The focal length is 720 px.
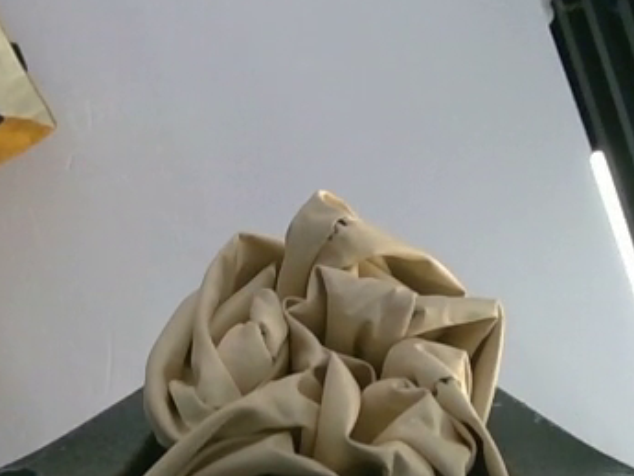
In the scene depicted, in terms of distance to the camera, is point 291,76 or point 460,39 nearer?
point 291,76

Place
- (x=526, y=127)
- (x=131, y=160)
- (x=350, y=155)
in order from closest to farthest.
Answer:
(x=131, y=160), (x=350, y=155), (x=526, y=127)

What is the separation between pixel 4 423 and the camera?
2.458ft

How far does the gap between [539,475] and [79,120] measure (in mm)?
791

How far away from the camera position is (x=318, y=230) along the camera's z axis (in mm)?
101

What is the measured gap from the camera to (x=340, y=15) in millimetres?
877

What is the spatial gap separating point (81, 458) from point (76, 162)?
75.5cm

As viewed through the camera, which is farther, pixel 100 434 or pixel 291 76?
pixel 291 76

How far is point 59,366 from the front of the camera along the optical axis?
0.769 m

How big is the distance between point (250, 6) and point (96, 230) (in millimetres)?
317

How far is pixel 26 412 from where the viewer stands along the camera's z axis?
2.479 feet

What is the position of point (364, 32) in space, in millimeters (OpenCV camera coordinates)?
(59, -251, 882)

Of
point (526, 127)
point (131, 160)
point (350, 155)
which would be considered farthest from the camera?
point (526, 127)

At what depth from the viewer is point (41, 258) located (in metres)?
0.774

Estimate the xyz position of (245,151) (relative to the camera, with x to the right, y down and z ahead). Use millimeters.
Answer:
(-82, -99, 837)

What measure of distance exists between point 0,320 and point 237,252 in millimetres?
730

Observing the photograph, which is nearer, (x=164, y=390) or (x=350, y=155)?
(x=164, y=390)

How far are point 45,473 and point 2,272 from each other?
750 mm

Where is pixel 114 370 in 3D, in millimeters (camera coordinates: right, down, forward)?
(-219, 144, 782)

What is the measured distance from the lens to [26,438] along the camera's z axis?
75.3 cm

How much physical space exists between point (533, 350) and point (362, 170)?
312 millimetres

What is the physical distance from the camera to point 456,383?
0.090m

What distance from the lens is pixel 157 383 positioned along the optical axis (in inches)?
3.70
